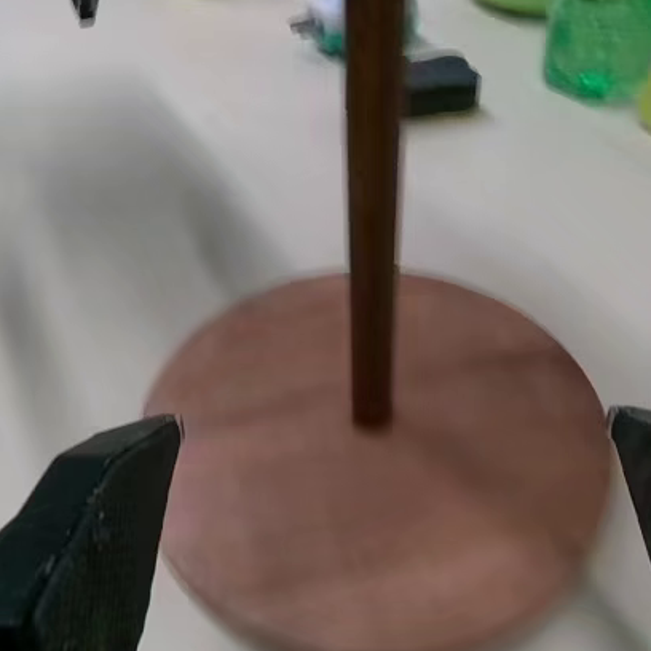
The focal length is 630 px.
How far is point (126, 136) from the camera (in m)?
0.330
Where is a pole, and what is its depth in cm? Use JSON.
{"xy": [372, 200], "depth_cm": 13.4}
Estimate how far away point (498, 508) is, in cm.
16.9
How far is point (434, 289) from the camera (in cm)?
22.8
